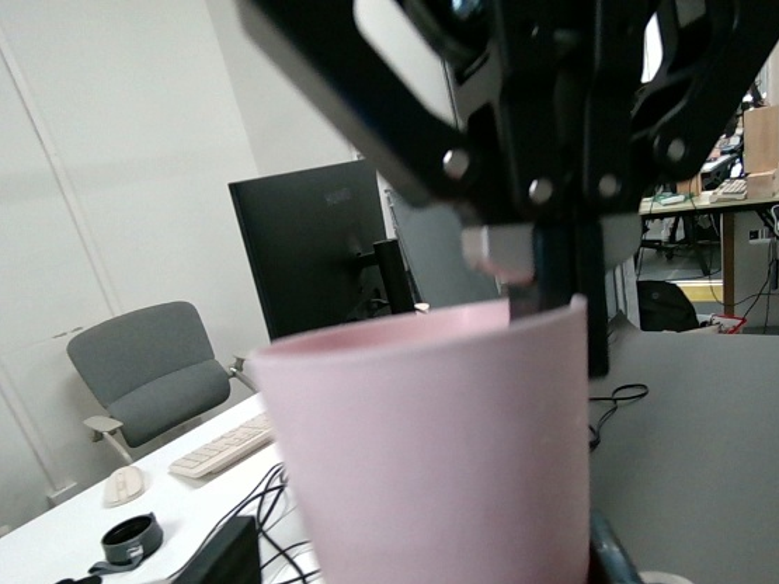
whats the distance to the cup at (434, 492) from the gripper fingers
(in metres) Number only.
0.077
